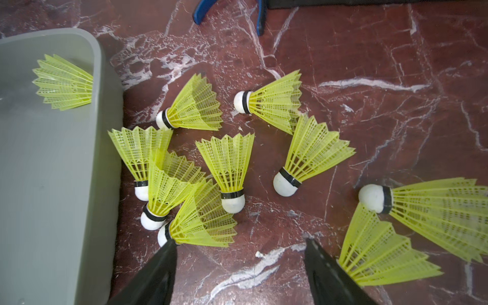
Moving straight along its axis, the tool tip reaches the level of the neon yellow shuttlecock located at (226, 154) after 0.085 meters.
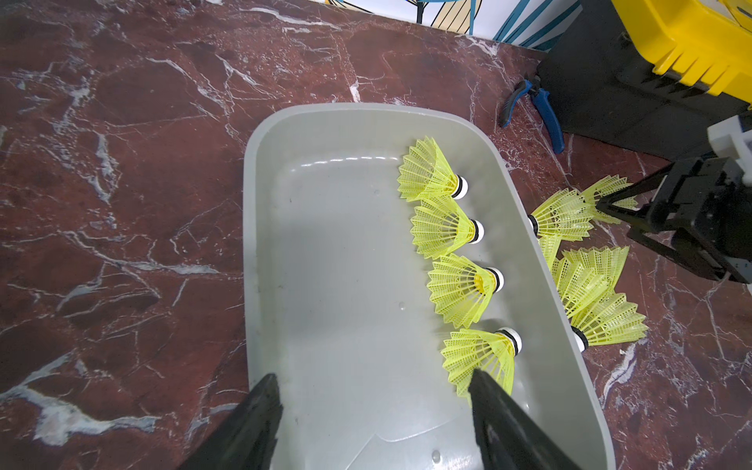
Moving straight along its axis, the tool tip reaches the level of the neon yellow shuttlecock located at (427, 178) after 0.210 meters.
